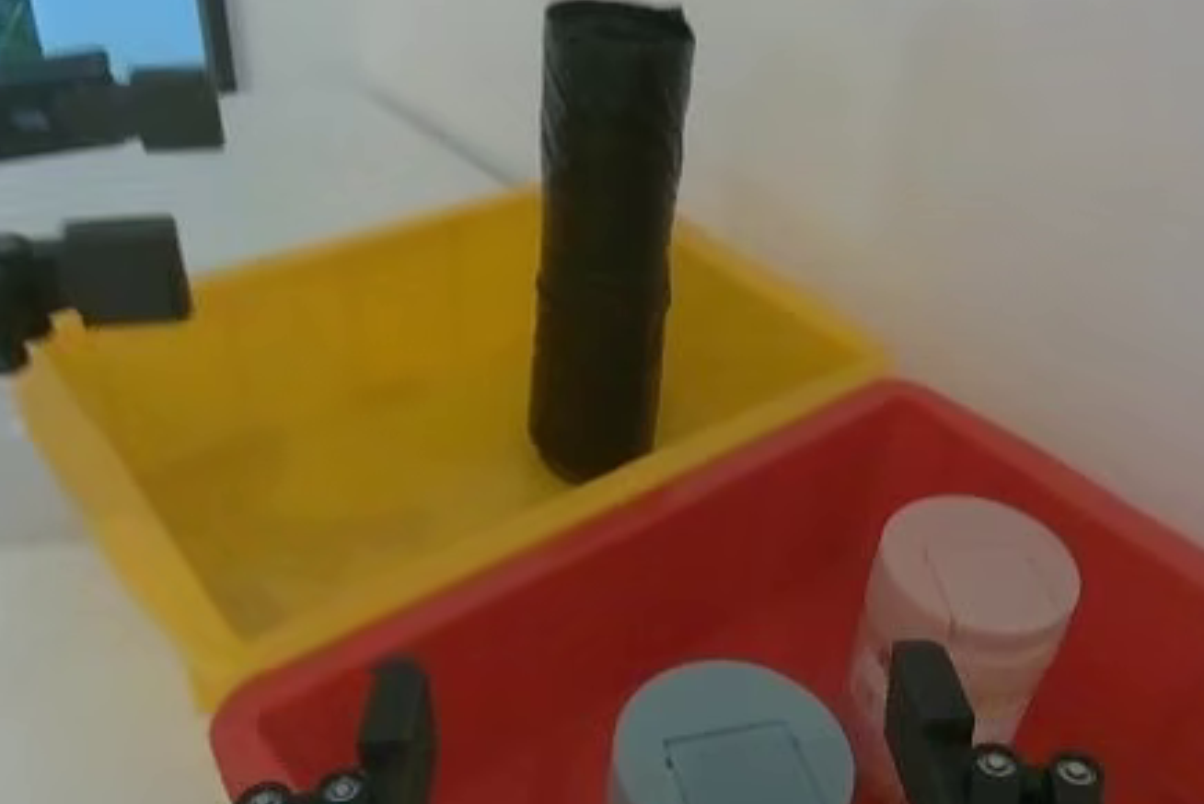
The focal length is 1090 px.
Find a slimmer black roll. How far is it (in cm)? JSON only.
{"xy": [614, 53], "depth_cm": 29.6}
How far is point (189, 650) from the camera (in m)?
0.25
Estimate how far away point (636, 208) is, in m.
0.32
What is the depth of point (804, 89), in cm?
41.7
